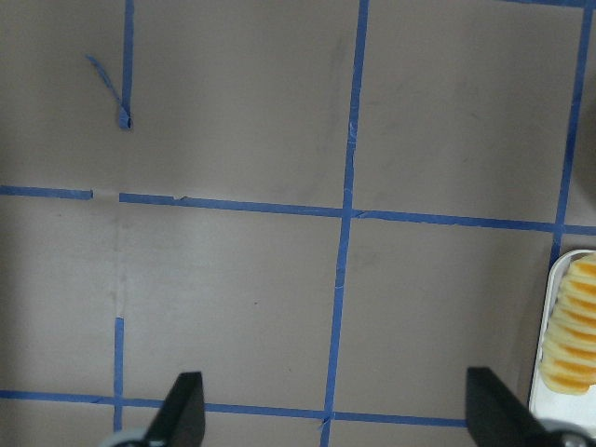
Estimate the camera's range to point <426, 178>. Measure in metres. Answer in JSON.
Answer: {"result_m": 0.472}
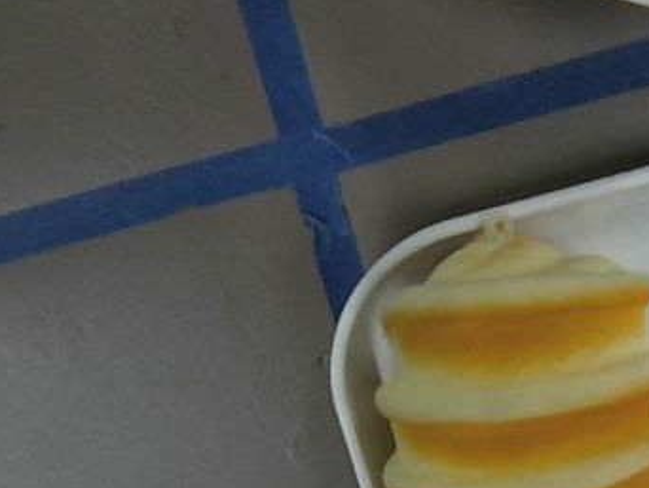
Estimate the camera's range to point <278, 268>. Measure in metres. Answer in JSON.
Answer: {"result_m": 0.201}
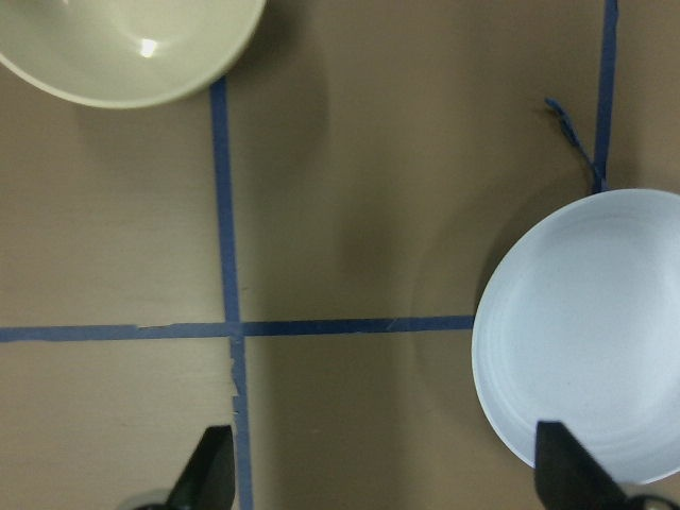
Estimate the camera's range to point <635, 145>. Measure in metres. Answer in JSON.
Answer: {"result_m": 0.322}
